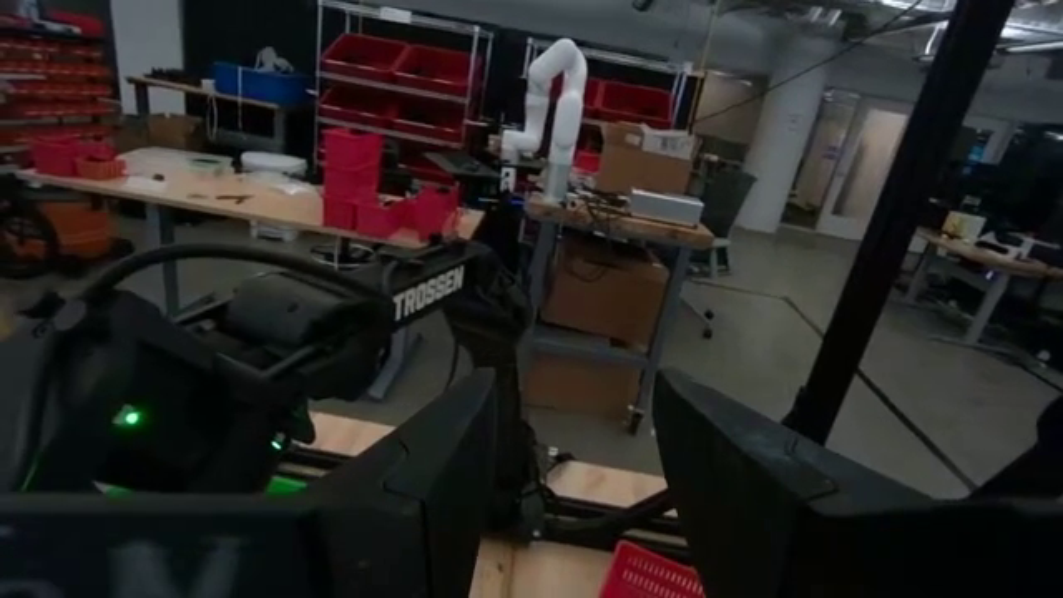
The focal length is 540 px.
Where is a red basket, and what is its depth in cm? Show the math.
Position in the image: (362, 57)
Endpoints: (325, 50), (397, 63)
Size in the image = sqrt((397 - 325)^2 + (63 - 50)^2) = 73 px
True size: about 56.7 cm
Depth = focal length * true size / size in the image = 540 * 56.7 / 73 = 419.4 cm
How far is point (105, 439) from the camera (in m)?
0.190
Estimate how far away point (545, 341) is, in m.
2.505
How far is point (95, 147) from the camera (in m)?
2.121
